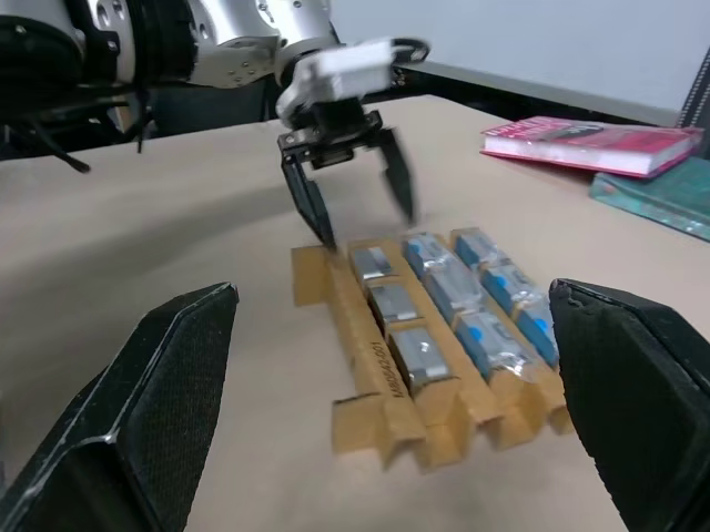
### Please report the distance between the lens and the spot at pixel [686, 362].
6.2 cm.

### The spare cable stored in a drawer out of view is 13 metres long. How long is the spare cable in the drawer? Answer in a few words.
13 metres

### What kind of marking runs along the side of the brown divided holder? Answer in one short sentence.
Dark printed letters and numbers run along its side.

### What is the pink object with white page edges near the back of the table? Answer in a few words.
A thick book

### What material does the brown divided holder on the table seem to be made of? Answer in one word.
Cardboard

